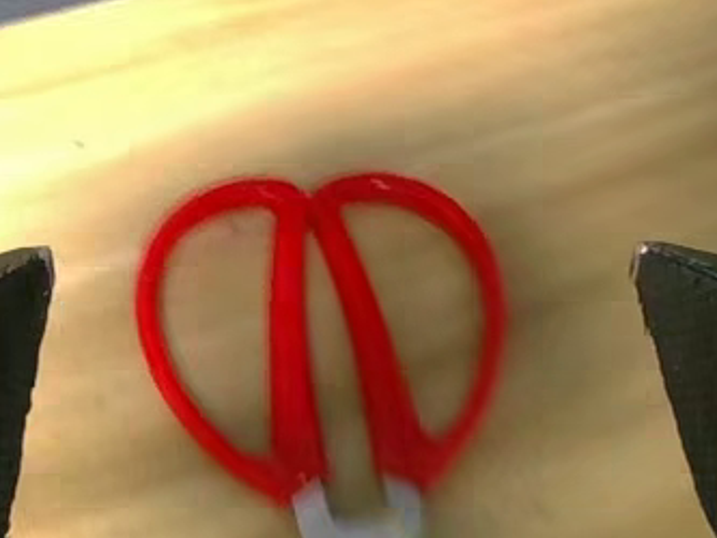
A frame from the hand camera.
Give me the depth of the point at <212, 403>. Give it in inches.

8.4in

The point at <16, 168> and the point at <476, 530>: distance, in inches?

6.4in

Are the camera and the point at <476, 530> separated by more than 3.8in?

yes

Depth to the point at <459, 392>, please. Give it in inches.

8.9in

